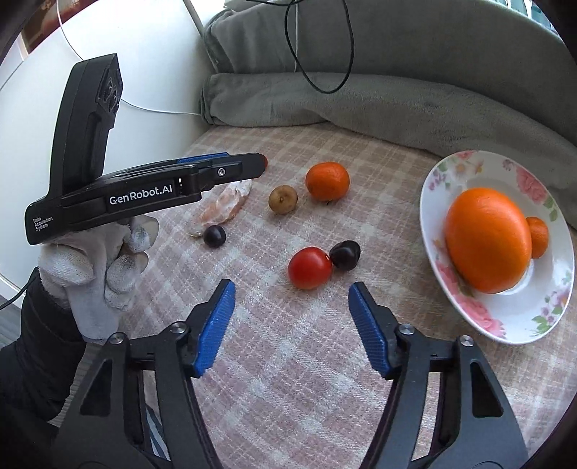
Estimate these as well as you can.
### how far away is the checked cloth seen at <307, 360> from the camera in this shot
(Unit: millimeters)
~139 mm

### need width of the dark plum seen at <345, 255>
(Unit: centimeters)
~2.5 cm

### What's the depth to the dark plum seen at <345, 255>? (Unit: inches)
~6.3 in

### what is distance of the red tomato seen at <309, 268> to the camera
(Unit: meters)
~0.155 m

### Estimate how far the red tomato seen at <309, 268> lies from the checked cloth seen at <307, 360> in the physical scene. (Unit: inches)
~2.7 in

